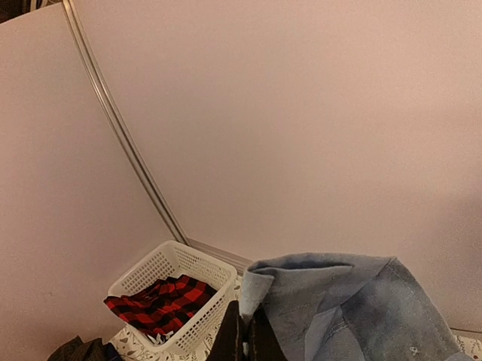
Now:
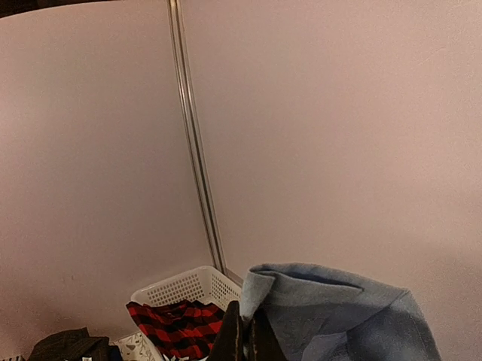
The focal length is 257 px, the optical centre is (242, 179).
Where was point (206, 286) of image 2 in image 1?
[174, 261]
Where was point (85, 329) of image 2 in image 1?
[77, 337]
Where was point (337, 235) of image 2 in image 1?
[261, 175]
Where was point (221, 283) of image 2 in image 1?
[186, 254]
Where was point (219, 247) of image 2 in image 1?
[174, 220]
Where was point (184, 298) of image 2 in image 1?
[157, 278]
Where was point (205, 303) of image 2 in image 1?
[177, 276]
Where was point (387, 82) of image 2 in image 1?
[260, 17]
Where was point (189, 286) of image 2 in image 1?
[157, 265]
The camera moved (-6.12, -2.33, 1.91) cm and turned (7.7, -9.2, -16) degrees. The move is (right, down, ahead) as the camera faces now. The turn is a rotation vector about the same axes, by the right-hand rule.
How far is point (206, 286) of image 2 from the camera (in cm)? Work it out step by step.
In image 1: (174, 261)
Lens distortion: too large to triangulate
Depth ≈ 73.7 cm
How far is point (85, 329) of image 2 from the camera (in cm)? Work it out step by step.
In image 1: (77, 337)
Lens distortion: too large to triangulate
Depth ≈ 48.8 cm
